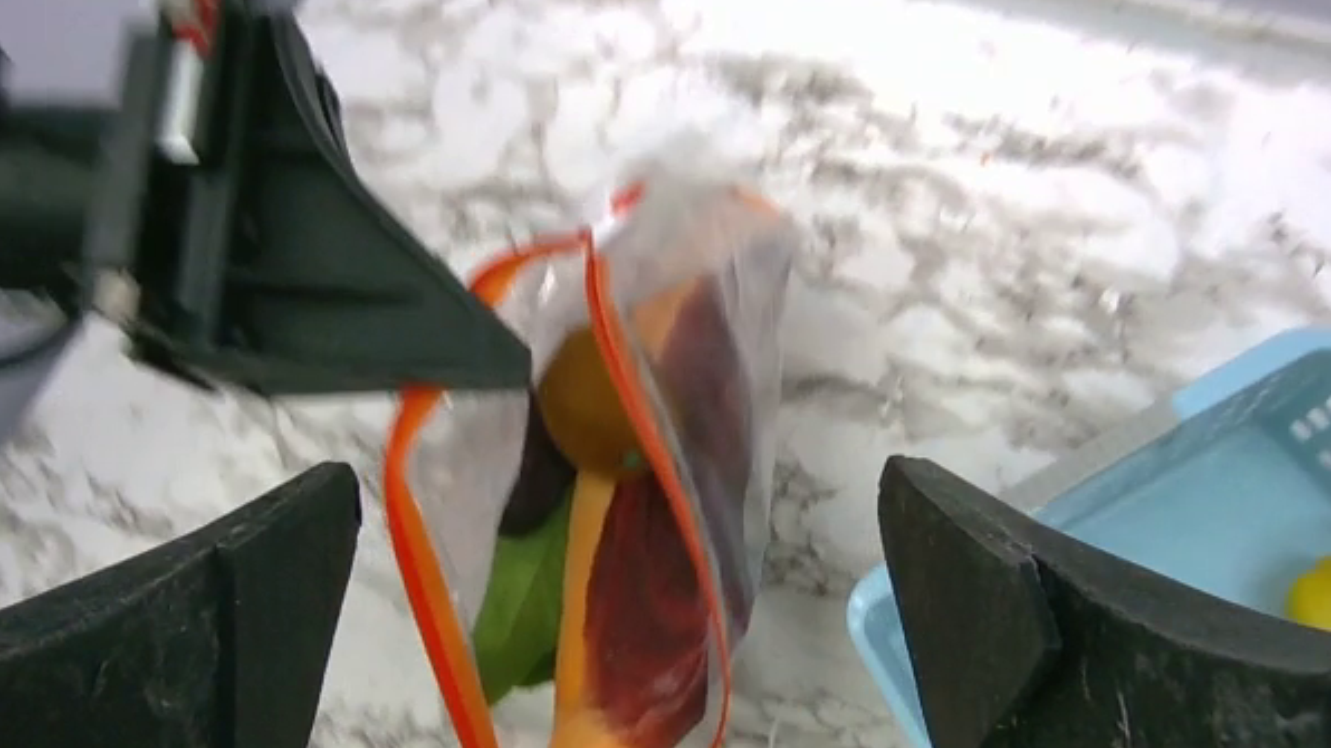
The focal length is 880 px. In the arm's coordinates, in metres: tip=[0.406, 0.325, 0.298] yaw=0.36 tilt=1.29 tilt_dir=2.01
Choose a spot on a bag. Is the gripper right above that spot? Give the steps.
Bag: pixel (642, 320)
Going straight down, the gripper lands at: (809, 640)
Gap right in the image ~ -0.019 m
Gap up in the image ~ 0.070 m
Image right, in the arm's axes = (cos(yaw), sin(yaw)) = (cos(0.36), sin(0.36)) = (0.936, 0.352)
Image up, in the arm's axes = (-sin(yaw), cos(yaw)) = (-0.352, 0.936)
Move = gap right * image right + gap up * image up = -0.019 * (0.936, 0.352) + 0.070 * (-0.352, 0.936) = (-0.042, 0.059) m
Target = tip + move = (0.406, 0.325) + (-0.042, 0.059) = (0.364, 0.384) m
Distance to move = sqrt((-0.042)**2 + 0.059**2) = 0.072 m
Lined up (within 0.02 m)? 0.072 >= 0.02, so no
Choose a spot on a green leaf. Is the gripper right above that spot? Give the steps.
Green leaf: pixel (516, 621)
Going straight down, the gripper lands at: (809, 640)
Gap right in the image ~ -0.107 m
Gap up in the image ~ 0.004 m
Image right, in the arm's axes = (cos(yaw), sin(yaw)) = (cos(0.36), sin(0.36)) = (0.936, 0.352)
Image up, in the arm's axes = (-sin(yaw), cos(yaw)) = (-0.352, 0.936)
Move = gap right * image right + gap up * image up = -0.107 * (0.936, 0.352) + 0.004 * (-0.352, 0.936) = (-0.102, -0.034) m
Target = tip + move = (0.406, 0.325) + (-0.102, -0.034) = (0.304, 0.291) m
Distance to move = sqrt((-0.102)**2 + (-0.034)**2) = 0.108 m
Lined up (within 0.02 m)? 0.108 >= 0.02, so no
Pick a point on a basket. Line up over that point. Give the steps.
Basket: pixel (1247, 463)
Going straight down, the gripper lands at: (809, 640)
Gap right in the image ~ 0.195 m
Gap up in the image ~ 0.064 m
Image right, in the arm's axes = (cos(yaw), sin(yaw)) = (cos(0.36), sin(0.36)) = (0.936, 0.352)
Image up, in the arm's axes = (-sin(yaw), cos(yaw)) = (-0.352, 0.936)
Move = gap right * image right + gap up * image up = 0.195 * (0.936, 0.352) + 0.064 * (-0.352, 0.936) = (0.160, 0.129) m
Target = tip + move = (0.406, 0.325) + (0.160, 0.129) = (0.566, 0.454) m
Distance to move = sqrt(0.160**2 + 0.129**2) = 0.206 m
Lined up before moving (within 0.02 m)? 0.206 >= 0.02, so no
